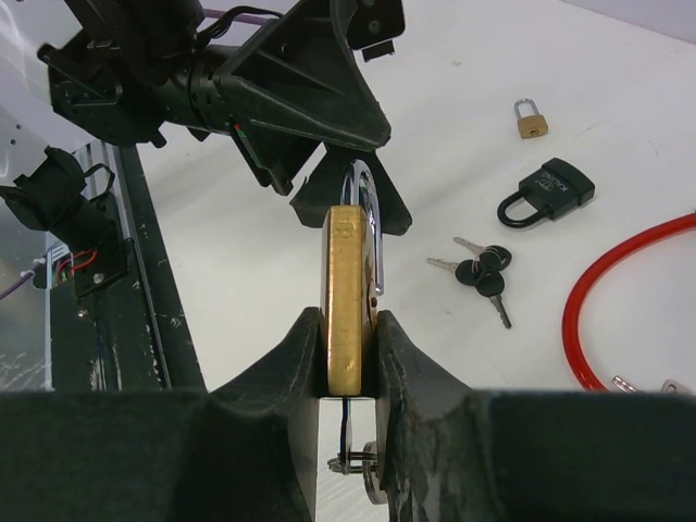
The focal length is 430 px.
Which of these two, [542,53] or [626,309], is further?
[542,53]

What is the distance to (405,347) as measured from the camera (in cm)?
10.4

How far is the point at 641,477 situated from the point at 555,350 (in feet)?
1.167

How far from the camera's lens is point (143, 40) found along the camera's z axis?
24.2 centimetres

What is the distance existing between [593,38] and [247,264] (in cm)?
55.6

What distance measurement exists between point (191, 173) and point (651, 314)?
603 mm

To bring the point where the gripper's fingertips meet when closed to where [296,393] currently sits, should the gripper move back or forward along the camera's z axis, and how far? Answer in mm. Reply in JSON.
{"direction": "back", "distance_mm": 72}

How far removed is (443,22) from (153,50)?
605 mm

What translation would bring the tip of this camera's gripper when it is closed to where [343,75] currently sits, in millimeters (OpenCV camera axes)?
(-3, -105, 43)

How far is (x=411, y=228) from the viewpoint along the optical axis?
0.467 m

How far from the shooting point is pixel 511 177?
1.543 feet

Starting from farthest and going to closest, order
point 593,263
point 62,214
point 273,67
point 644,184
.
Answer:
point 62,214 → point 644,184 → point 593,263 → point 273,67

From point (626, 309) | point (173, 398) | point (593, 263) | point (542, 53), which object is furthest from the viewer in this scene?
point (542, 53)

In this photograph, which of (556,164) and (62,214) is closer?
(556,164)

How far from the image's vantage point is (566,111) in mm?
508

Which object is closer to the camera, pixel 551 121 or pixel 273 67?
pixel 273 67

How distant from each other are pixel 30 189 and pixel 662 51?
0.775m

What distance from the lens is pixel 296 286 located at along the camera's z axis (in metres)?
0.462

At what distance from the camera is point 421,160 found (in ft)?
1.727

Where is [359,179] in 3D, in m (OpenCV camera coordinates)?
(0.003, -0.034, 0.166)

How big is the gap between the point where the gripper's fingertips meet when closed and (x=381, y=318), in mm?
21

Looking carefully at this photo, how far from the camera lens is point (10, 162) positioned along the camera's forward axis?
454mm

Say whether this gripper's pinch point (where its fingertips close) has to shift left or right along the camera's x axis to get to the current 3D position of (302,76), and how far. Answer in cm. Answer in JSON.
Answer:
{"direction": "left", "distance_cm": 2.2}

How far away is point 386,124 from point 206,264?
1.311 feet

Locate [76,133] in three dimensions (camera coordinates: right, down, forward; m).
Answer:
(-0.508, -0.245, 0.778)

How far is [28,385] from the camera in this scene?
476 mm

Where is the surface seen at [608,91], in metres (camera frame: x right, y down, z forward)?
(0.310, -0.211, 0.509)
